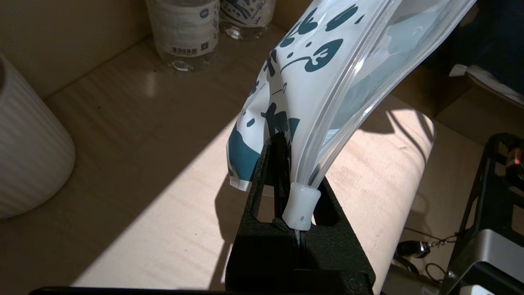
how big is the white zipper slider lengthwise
14 mm
